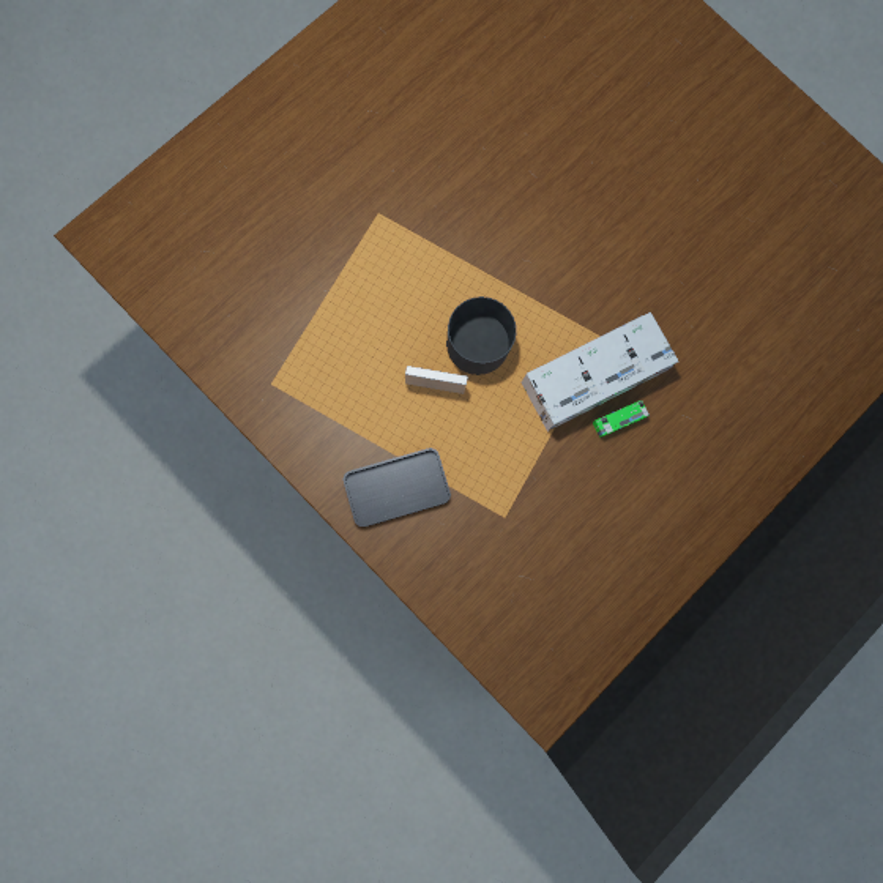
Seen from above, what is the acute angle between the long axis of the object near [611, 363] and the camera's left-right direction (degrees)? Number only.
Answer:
27
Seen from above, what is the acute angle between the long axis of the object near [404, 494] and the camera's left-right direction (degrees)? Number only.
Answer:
16
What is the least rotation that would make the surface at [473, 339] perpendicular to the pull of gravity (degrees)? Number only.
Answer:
0
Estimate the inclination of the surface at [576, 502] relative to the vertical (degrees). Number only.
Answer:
90
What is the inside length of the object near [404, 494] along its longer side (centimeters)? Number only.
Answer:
12
